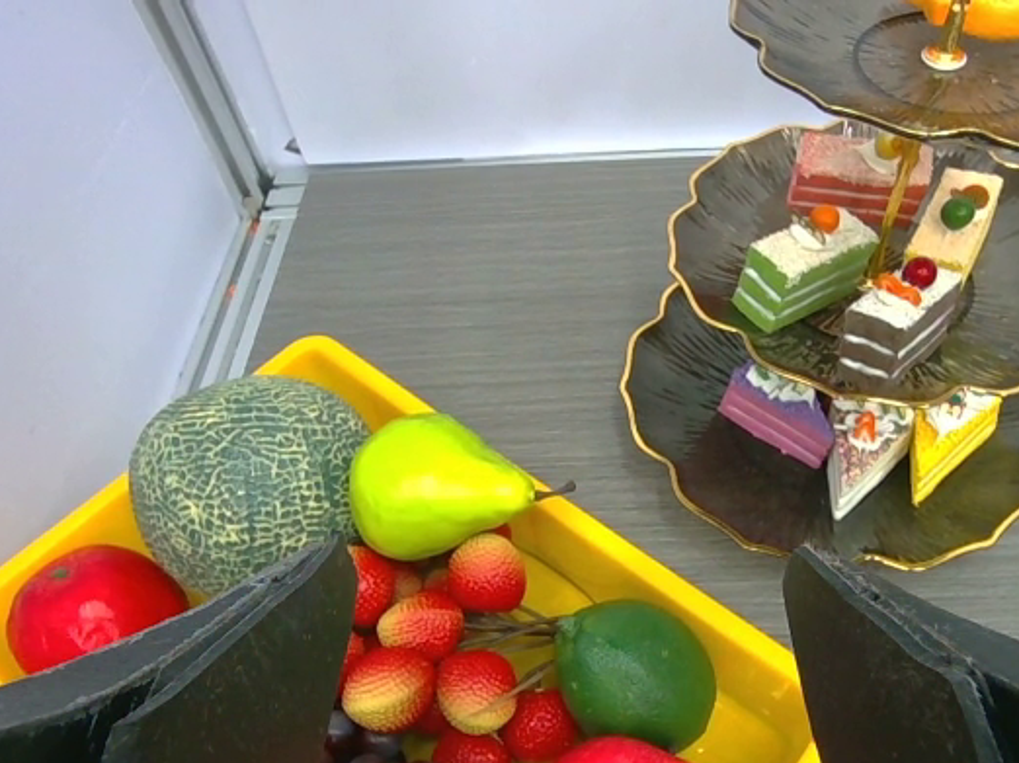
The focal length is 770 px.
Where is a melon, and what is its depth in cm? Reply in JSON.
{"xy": [241, 469], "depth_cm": 34.4}
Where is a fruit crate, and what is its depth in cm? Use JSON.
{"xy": [756, 752], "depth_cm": 37.0}
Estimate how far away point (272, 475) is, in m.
0.348
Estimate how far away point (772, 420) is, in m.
0.453
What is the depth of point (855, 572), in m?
0.124
